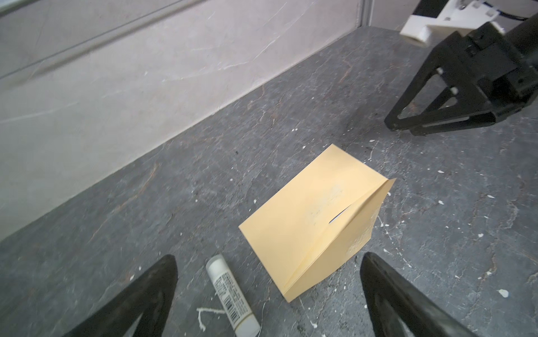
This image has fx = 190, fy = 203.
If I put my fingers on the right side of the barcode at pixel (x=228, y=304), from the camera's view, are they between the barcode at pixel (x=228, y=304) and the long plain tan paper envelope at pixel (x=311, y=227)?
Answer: Yes.
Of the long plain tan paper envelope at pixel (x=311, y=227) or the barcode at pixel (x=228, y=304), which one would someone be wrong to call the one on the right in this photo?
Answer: The barcode.
